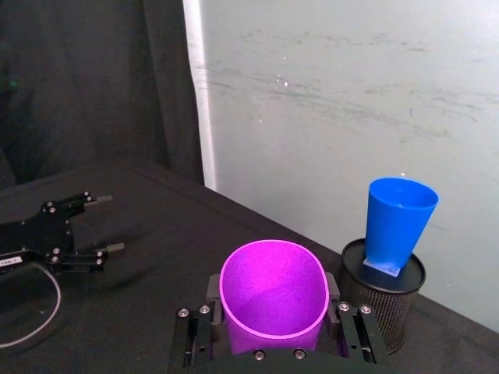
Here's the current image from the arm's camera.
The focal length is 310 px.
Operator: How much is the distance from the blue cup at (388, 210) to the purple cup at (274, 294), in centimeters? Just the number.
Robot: 16.2
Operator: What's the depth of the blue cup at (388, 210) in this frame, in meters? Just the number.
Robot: 0.282
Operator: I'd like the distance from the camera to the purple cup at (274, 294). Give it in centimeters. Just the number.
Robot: 17.4
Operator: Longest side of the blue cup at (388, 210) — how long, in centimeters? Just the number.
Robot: 9.3
